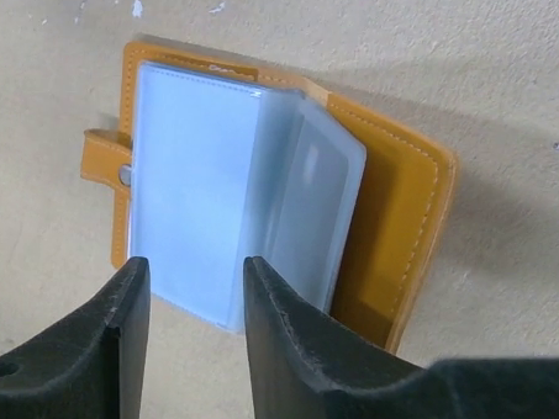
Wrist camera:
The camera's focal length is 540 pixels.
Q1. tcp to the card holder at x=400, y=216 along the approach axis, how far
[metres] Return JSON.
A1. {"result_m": 0.026}

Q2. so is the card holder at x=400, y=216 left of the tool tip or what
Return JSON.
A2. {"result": false}

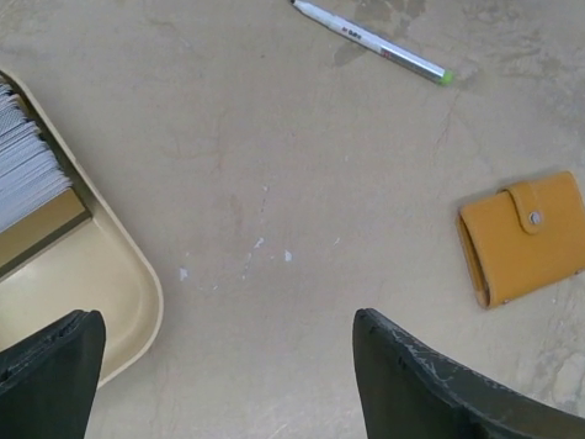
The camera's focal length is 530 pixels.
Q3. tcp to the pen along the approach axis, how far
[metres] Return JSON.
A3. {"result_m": 0.274}

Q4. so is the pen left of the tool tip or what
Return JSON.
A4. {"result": false}

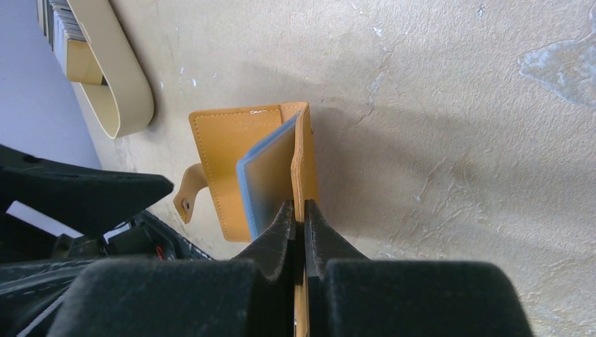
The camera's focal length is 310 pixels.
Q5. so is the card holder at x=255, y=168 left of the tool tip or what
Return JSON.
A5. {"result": true}

